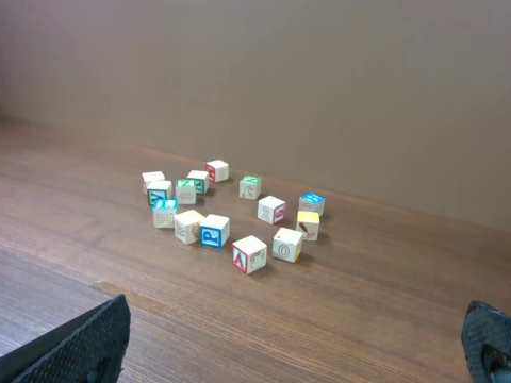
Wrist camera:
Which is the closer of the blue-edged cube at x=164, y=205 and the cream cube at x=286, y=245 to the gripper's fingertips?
The cream cube
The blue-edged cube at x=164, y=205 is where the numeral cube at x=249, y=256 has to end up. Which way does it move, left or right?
Left
